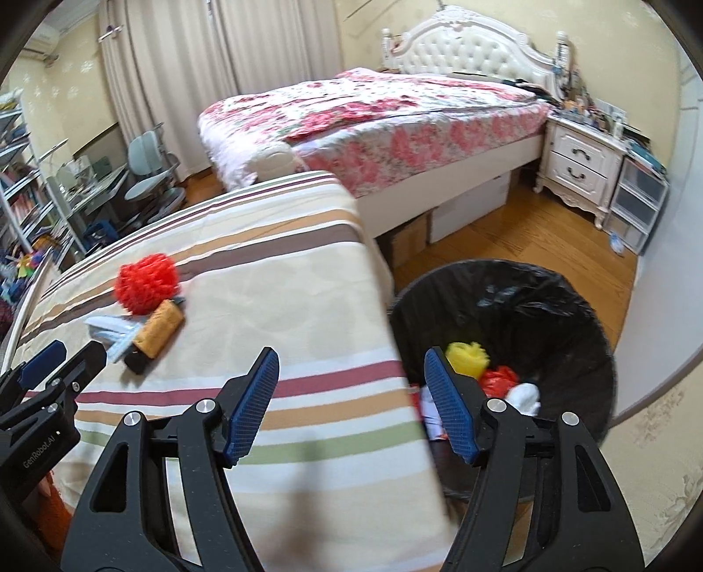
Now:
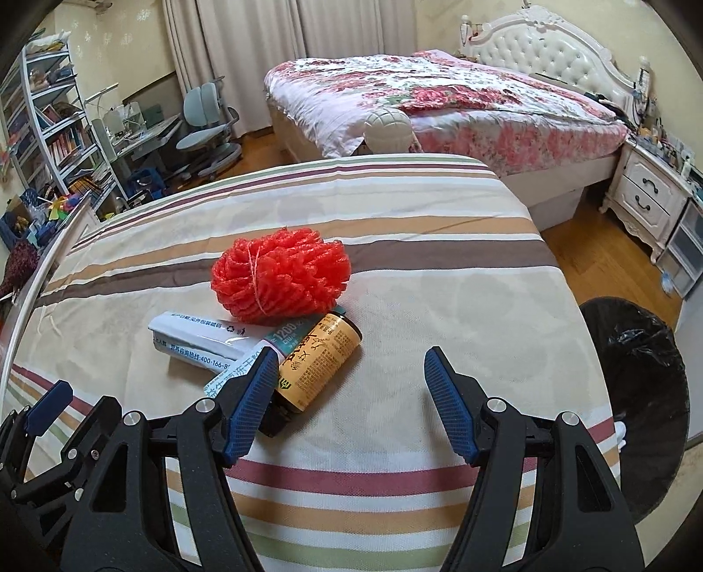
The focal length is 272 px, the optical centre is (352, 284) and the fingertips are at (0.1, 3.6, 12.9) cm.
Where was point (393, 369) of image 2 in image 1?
[199, 328]
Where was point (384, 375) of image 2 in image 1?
[193, 333]
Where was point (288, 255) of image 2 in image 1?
[143, 270]
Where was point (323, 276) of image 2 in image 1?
[160, 279]
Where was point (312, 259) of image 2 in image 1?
[155, 270]
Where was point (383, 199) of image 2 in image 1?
[231, 223]
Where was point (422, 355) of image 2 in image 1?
[215, 318]
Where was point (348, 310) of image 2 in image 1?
[186, 299]
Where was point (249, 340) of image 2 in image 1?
[133, 322]
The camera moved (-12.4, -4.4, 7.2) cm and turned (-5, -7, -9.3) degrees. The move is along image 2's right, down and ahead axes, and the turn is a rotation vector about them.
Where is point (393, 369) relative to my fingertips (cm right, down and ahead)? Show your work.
Same point in image 1: (199, 328)
Lens distortion: too large to triangulate
Depth ≈ 13.5 cm
Right of the camera ≈ 2.1 cm
Down from the camera ≈ 4.4 cm
Offset = (right, down, depth) - fingertips = (2.1, 4.4, 13.5) - (0.1, 3.6, 12.9) = (2.0, 0.8, 0.6) cm
Is that point where the fingertips would close? maybe
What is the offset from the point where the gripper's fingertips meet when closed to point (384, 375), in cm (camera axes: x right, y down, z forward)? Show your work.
Same point in image 1: (193, 333)
Lens distortion: too large to triangulate
Depth ≈ 13.4 cm
Right of the camera ≈ 1.6 cm
Down from the camera ≈ 4.7 cm
Offset = (right, down, depth) - fingertips = (1.6, 4.7, 13.4) - (0.1, 3.6, 12.9) = (1.5, 1.1, 0.5) cm
Is that point where the fingertips would close? maybe
